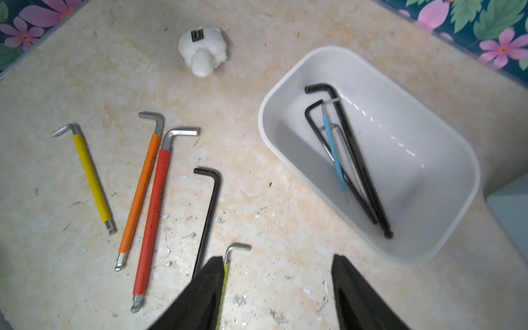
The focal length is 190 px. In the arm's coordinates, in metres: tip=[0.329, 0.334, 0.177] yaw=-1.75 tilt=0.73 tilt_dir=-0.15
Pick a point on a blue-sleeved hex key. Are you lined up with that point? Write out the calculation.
Blue-sleeved hex key: pixel (334, 151)
Where the gripper would land if lowered vertically: (272, 235)
Gap right in the image ≈ 0.087 m
Gap up in the image ≈ 0.107 m
Image right, in the arm's axes = (cos(yaw), sin(yaw)) = (cos(-1.75), sin(-1.75)) = (-0.178, -0.984)
Image up, in the arm's axes = (-sin(yaw), cos(yaw)) = (0.984, -0.178)
Move = gap right · image right + gap up · image up = 0.087 · (-0.178, -0.984) + 0.107 · (0.984, -0.178) = (0.090, -0.105) m
Target = tip + move = (0.329, 0.334) + (0.090, -0.105) = (0.419, 0.229) m
Length of the move = √(0.090² + (-0.105)²) = 0.138 m
Lined up (within 0.02 m)? 0.138 ≥ 0.02, so no
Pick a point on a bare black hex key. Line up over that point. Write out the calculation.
Bare black hex key: pixel (211, 211)
Where the gripper would land if lowered vertically: (272, 235)
Gap right in the image ≈ -0.086 m
Gap up in the image ≈ 0.028 m
Image right, in the arm's axes = (cos(yaw), sin(yaw)) = (cos(-1.75), sin(-1.75)) = (-0.178, -0.984)
Image up, in the arm's axes = (-sin(yaw), cos(yaw)) = (0.984, -0.178)
Move = gap right · image right + gap up · image up = -0.086 · (-0.178, -0.984) + 0.028 · (0.984, -0.178) = (0.043, 0.080) m
Target = tip + move = (0.329, 0.334) + (0.043, 0.080) = (0.372, 0.414) m
Length of the move = √(0.043² + 0.080²) = 0.091 m
Lined up already (within 0.02 m)? 0.091 ≥ 0.02, so no
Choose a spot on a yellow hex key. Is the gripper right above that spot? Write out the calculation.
Yellow hex key: pixel (91, 177)
Where the gripper would land if lowered vertically: (272, 235)
Gap right in the image ≈ -0.264 m
Gap up in the image ≈ 0.071 m
Image right, in the arm's axes = (cos(yaw), sin(yaw)) = (cos(-1.75), sin(-1.75)) = (-0.178, -0.984)
Image up, in the arm's axes = (-sin(yaw), cos(yaw)) = (0.984, -0.178)
Move = gap right · image right + gap up · image up = -0.264 · (-0.178, -0.984) + 0.071 · (0.984, -0.178) = (0.117, 0.247) m
Target = tip + move = (0.329, 0.334) + (0.117, 0.247) = (0.446, 0.581) m
Length of the move = √(0.117² + 0.247²) = 0.273 m
Lined up (within 0.02 m)? 0.273 ≥ 0.02, so no
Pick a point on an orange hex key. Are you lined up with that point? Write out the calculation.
Orange hex key: pixel (140, 194)
Where the gripper would land if lowered vertically: (272, 235)
Gap right in the image ≈ -0.187 m
Gap up in the image ≈ 0.049 m
Image right, in the arm's axes = (cos(yaw), sin(yaw)) = (cos(-1.75), sin(-1.75)) = (-0.178, -0.984)
Image up, in the arm's axes = (-sin(yaw), cos(yaw)) = (0.984, -0.178)
Move = gap right · image right + gap up · image up = -0.187 · (-0.178, -0.984) + 0.049 · (0.984, -0.178) = (0.082, 0.175) m
Target = tip + move = (0.329, 0.334) + (0.082, 0.175) = (0.411, 0.509) m
Length of the move = √(0.082² + 0.175²) = 0.193 m
Lined up (within 0.02 m)? 0.193 ≥ 0.02, so no
